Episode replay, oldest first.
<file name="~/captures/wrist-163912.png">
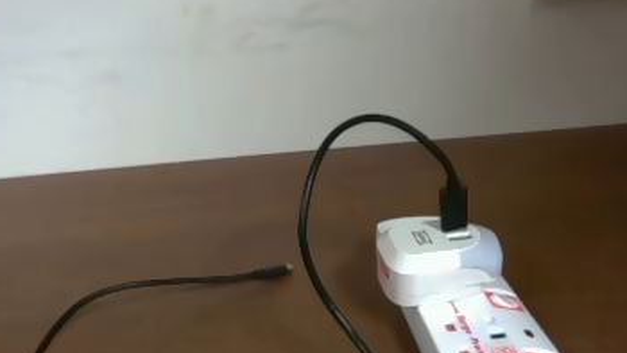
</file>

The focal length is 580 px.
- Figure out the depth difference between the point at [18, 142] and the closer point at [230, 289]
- 0.164 m
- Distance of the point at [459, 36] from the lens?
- 0.620 m
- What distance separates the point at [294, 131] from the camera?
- 0.633 m
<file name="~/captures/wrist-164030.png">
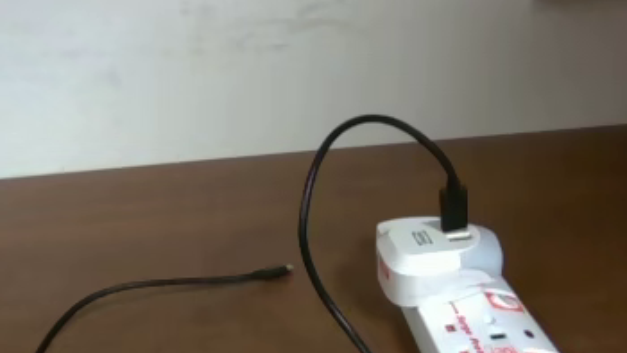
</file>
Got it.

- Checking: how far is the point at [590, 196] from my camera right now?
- 0.544 m
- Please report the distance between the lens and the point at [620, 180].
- 0.573 m
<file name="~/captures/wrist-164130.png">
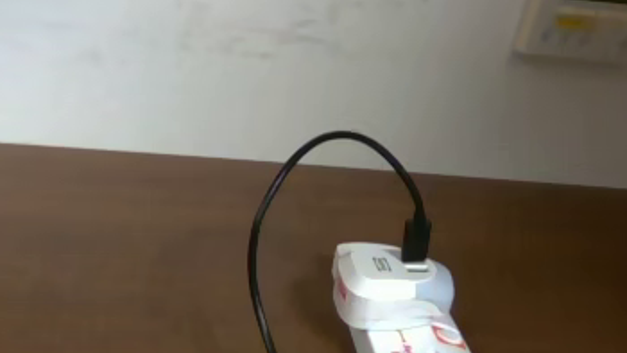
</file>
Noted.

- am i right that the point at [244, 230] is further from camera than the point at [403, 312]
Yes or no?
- yes
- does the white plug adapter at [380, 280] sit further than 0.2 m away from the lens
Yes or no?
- yes
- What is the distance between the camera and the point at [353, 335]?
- 0.383 m
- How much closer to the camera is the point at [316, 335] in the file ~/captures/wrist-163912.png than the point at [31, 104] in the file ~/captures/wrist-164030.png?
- 0.195 m
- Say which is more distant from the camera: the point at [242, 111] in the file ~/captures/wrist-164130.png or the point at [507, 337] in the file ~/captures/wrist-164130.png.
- the point at [242, 111] in the file ~/captures/wrist-164130.png
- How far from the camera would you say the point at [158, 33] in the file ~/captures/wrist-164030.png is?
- 0.565 m
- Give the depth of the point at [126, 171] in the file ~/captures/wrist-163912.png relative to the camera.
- 0.608 m
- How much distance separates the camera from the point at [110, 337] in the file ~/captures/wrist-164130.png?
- 0.350 m
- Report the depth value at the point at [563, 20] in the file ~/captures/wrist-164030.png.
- 0.632 m
